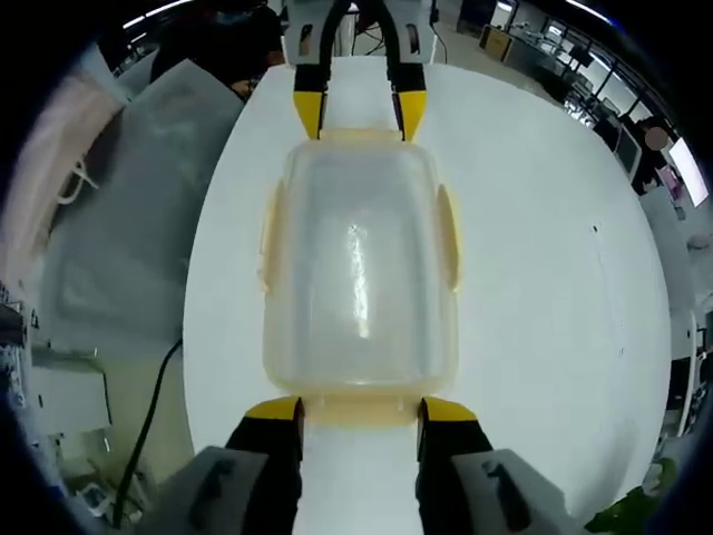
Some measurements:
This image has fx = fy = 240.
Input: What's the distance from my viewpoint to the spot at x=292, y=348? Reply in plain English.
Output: The camera is 16.6 cm from the spot at x=292, y=348.
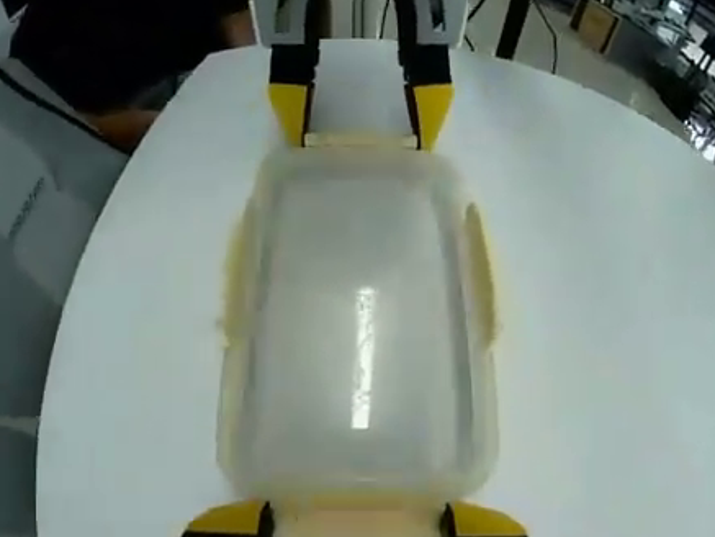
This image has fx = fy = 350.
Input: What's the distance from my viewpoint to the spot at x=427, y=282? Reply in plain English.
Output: The camera is 14.7 cm from the spot at x=427, y=282.
